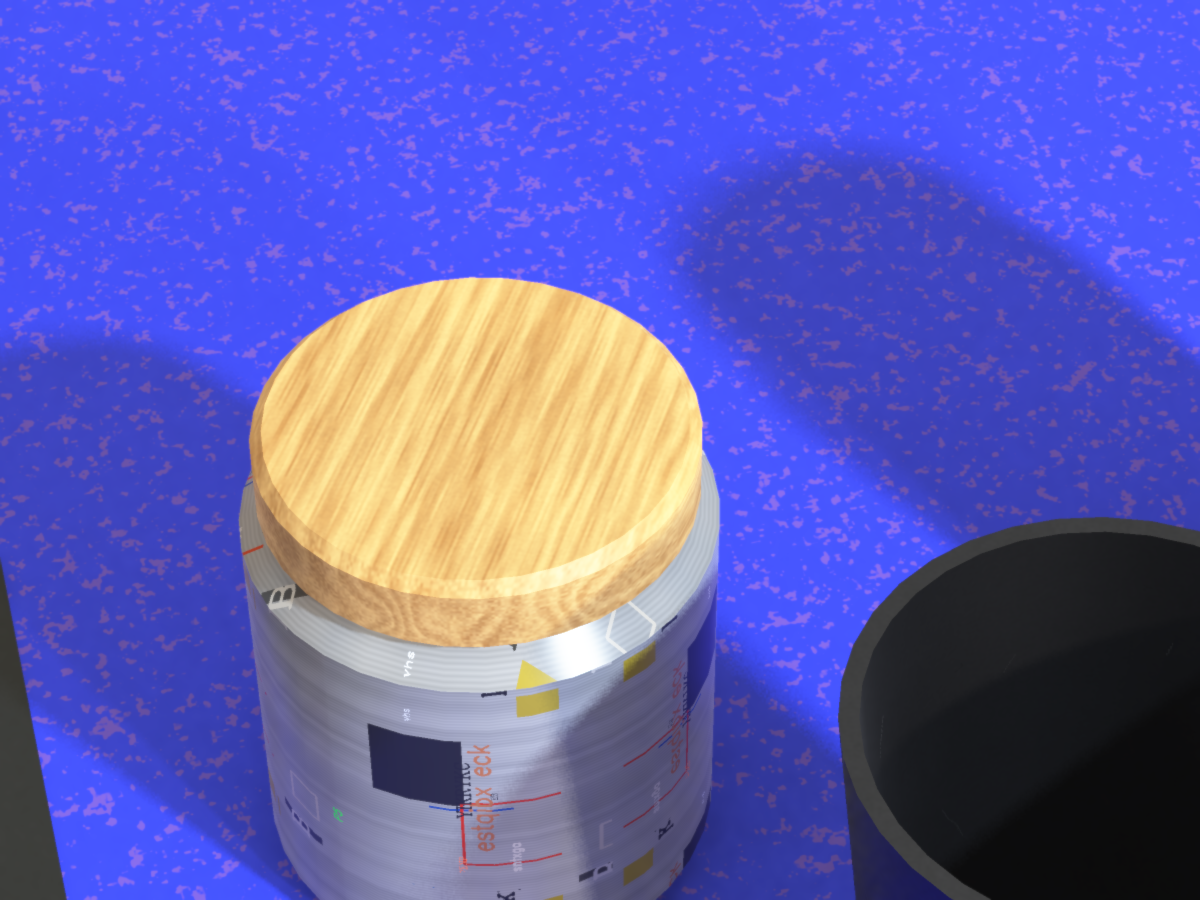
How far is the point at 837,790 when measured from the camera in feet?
1.910

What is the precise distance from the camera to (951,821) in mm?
507

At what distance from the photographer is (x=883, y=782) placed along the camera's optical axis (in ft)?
1.579

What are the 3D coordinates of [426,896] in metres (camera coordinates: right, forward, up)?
(-0.029, 0.538, -0.074)

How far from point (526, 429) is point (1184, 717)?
11.1cm

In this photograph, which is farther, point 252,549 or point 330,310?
point 330,310

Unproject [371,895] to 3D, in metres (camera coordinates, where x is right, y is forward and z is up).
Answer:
(-0.038, 0.544, -0.075)

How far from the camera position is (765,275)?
679 millimetres

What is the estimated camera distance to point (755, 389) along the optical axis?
65.5 cm

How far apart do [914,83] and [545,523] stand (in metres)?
0.256

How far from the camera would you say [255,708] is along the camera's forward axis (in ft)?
1.957

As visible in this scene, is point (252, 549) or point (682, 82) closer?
point (252, 549)

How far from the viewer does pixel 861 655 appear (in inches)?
18.16

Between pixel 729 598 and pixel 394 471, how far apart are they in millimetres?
126

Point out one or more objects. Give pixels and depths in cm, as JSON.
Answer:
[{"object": "jar", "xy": [483, 599], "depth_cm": 48.9}]

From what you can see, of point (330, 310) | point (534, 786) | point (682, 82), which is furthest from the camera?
point (682, 82)

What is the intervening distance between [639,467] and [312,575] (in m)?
0.053

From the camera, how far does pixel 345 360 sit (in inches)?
20.59
